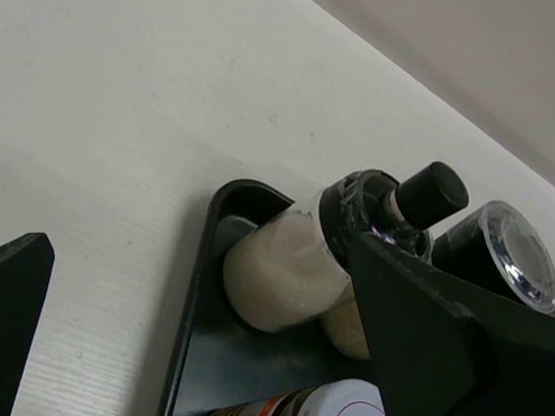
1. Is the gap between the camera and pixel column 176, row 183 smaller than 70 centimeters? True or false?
True
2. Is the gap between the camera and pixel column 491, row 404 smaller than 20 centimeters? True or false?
True
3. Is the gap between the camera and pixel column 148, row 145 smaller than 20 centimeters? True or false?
False
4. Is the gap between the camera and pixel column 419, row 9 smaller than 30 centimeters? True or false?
False
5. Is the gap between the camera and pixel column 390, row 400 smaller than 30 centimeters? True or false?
True
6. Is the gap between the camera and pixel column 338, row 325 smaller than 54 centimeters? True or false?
True
